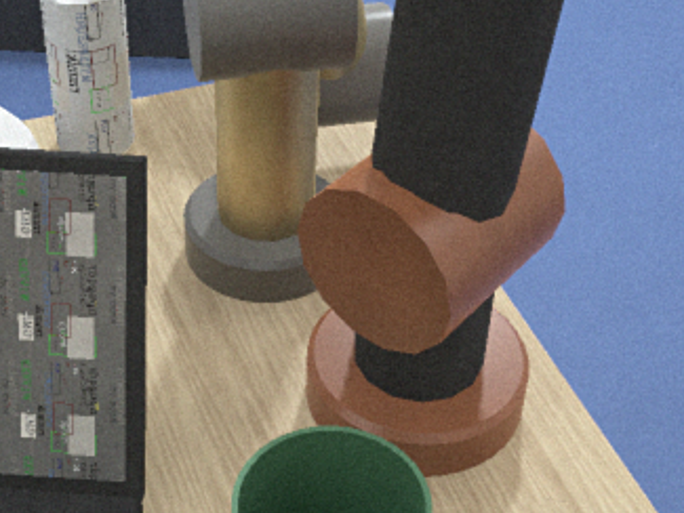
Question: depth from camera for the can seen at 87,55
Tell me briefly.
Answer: Approximately 874 mm.

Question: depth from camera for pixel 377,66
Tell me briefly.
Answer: Approximately 879 mm.

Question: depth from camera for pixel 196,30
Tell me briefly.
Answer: Approximately 730 mm.

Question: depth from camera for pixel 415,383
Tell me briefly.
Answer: Approximately 737 mm.

